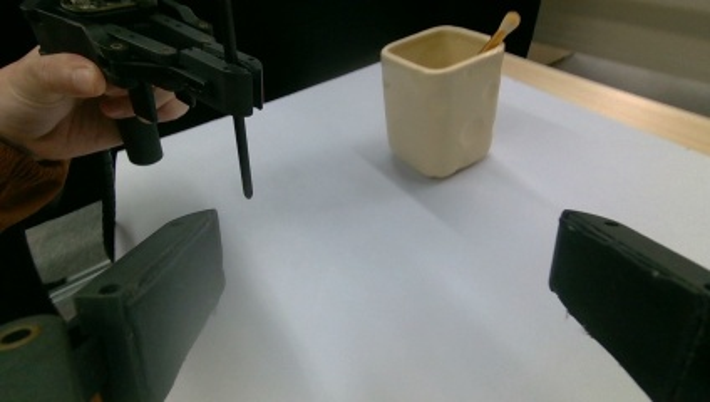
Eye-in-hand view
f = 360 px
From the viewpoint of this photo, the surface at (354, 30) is 86.3 cm away.
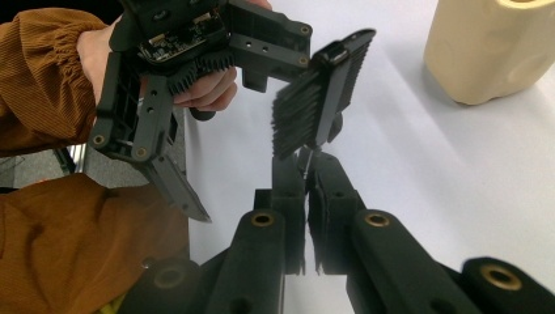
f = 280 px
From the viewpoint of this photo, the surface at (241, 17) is 17.4 cm away.
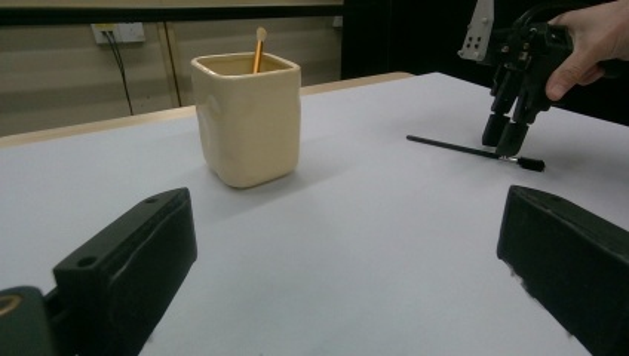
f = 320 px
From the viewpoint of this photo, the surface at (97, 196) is 29.6 cm away.
